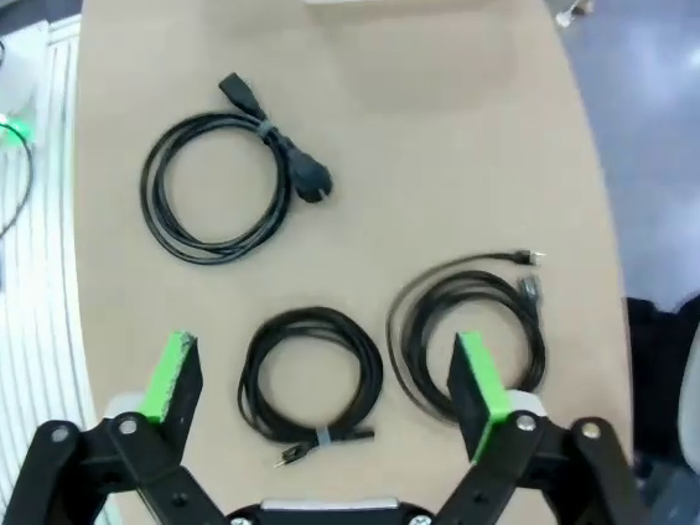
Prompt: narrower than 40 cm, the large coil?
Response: yes

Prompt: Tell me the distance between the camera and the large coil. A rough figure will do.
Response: 45 cm

